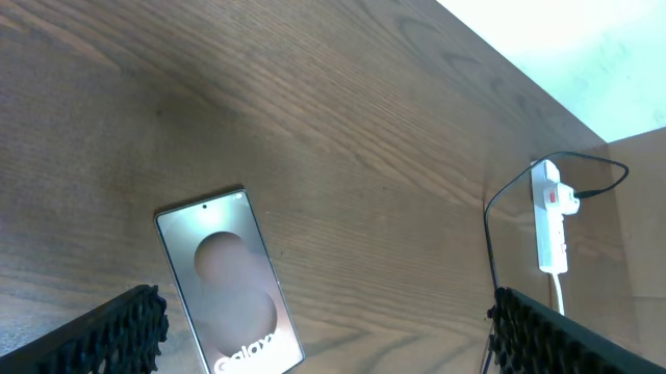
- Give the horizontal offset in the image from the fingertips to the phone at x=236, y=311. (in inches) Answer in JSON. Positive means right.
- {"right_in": -3.2}
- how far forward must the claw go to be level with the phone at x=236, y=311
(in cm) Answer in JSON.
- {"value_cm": 13.4}
